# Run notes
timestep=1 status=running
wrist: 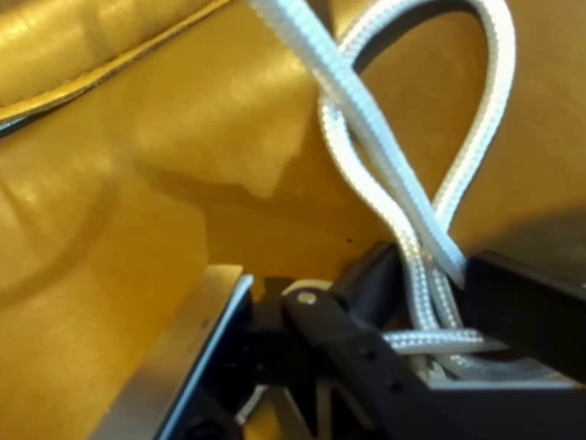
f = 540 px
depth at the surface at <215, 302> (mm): 120
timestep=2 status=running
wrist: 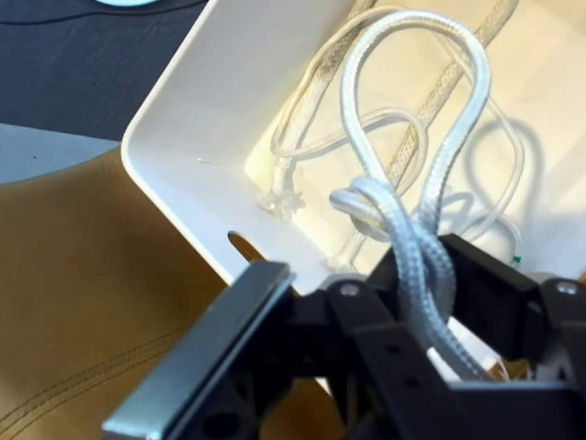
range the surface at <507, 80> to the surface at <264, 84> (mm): 207
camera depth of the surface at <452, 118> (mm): 448
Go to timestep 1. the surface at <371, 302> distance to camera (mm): 133
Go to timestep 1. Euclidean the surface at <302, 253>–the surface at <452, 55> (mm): 75
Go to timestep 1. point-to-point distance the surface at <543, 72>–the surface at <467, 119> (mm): 25
